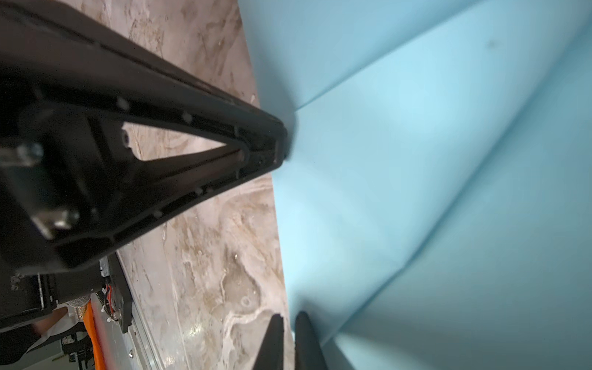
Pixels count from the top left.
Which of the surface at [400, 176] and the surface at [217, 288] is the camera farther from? I'd go with the surface at [217, 288].
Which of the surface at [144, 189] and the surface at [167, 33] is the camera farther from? I'd go with the surface at [167, 33].
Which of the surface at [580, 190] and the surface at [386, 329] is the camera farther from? I'd go with the surface at [386, 329].
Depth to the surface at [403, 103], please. Approximately 5.7 cm.
